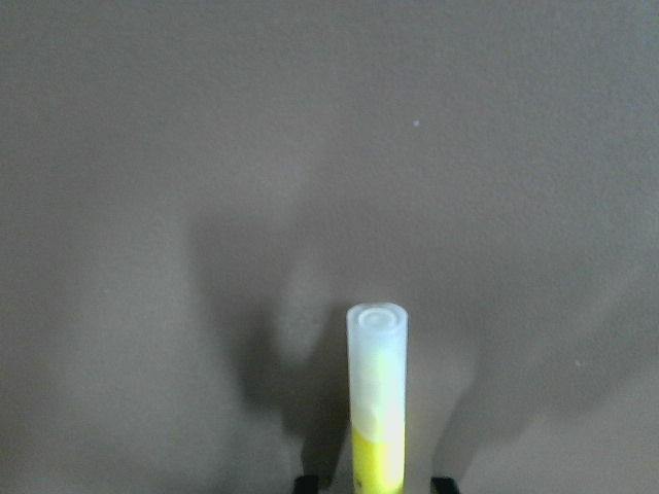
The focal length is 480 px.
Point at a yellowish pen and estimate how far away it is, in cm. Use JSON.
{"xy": [376, 324], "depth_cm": 12.3}
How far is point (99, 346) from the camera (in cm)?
14.0
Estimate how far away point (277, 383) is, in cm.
14.3
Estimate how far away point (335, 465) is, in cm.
15.7
